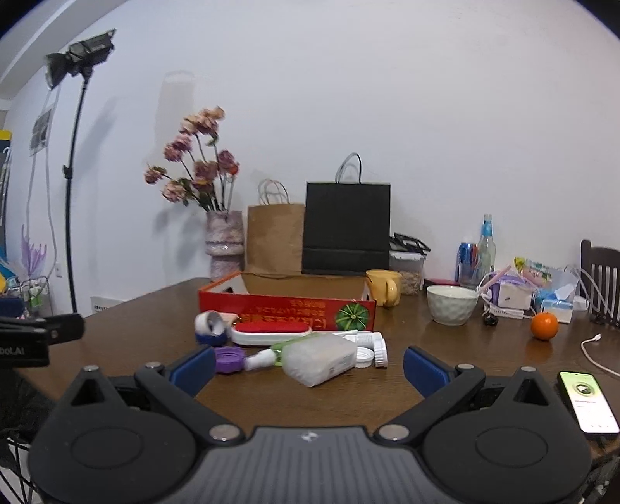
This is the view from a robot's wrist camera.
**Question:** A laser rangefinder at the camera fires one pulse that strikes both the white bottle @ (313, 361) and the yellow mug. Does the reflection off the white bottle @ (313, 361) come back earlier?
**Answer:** Yes.

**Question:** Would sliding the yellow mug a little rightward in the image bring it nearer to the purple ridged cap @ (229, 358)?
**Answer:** No.

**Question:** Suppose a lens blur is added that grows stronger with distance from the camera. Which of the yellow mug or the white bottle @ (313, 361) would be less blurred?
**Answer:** The white bottle.

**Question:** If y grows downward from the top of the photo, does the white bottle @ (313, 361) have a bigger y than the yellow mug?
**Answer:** Yes.

